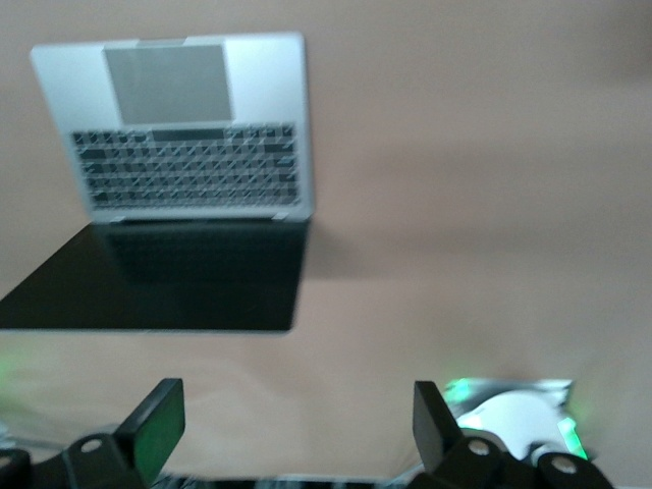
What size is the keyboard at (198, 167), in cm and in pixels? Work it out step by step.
Actual span ≈ 27.3 cm
Endpoints: (83, 172), (297, 164)
Span in the image = √((297 - 83)² + (172 - 164)²) = 214 px
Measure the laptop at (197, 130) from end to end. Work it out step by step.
Actual span ≈ 30.4 cm
Endpoints: (61, 137), (308, 125)
Span in the image = √((308 - 61)² + (137 - 125)²) = 247 px
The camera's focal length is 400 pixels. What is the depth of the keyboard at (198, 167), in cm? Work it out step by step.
Depth = focal length · actual span / span in the image = 400 · 27.3 / 214 = 51.0 cm
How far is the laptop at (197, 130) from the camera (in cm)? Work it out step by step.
Depth = focal length · actual span / span in the image = 400 · 30.4 / 247 = 49.2 cm
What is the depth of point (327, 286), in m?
0.562
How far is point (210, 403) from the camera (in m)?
0.679
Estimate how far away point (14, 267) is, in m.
0.572
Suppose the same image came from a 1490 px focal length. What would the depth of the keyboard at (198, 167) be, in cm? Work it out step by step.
Depth = focal length · actual span / span in the image = 1490 · 27.3 / 214 = 190.1 cm
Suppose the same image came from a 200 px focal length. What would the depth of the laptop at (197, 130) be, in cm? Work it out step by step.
Depth = focal length · actual span / span in the image = 200 · 30.4 / 247 = 24.6 cm
